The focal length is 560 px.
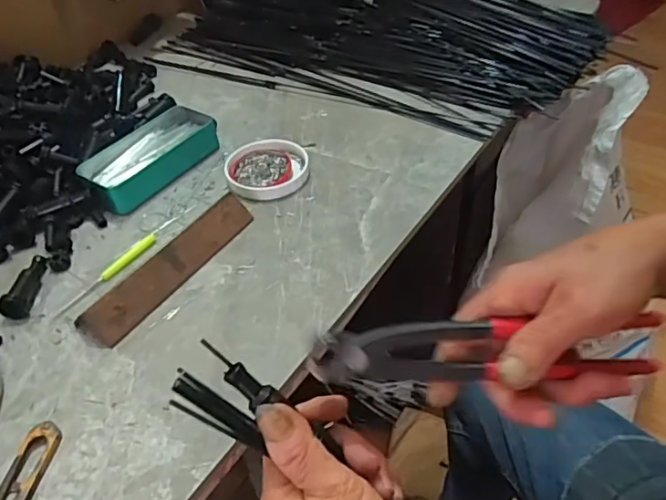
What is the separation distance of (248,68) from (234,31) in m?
0.080

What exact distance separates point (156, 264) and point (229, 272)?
0.065 m

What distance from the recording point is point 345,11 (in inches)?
31.84

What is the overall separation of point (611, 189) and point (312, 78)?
20.73 inches

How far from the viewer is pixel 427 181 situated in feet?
1.938

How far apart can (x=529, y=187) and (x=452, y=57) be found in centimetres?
36.0

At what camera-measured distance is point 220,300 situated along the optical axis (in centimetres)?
49.1

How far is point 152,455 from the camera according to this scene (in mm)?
391

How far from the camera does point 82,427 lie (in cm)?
41.2

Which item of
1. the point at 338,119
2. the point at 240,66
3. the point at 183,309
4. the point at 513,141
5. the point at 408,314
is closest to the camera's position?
the point at 183,309

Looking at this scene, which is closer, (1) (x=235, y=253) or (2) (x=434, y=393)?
(2) (x=434, y=393)

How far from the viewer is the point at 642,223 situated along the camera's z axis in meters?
0.317

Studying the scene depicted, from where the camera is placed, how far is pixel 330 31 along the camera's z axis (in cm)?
80.5

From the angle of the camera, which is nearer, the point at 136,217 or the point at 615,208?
the point at 136,217

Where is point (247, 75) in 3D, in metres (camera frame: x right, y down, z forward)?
(-0.120, -0.245, 0.785)

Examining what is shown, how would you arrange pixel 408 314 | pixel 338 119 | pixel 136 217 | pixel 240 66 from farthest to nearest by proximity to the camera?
pixel 408 314 > pixel 240 66 > pixel 338 119 > pixel 136 217

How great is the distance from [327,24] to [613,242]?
0.625m

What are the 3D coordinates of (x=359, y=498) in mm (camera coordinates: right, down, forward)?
(13, 127, 286)

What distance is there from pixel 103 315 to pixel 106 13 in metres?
0.583

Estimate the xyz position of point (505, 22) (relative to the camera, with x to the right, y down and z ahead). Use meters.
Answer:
(0.229, -0.301, 0.739)

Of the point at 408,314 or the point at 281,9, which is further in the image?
the point at 408,314

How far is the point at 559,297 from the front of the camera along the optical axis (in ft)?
0.967

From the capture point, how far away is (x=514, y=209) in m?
1.023
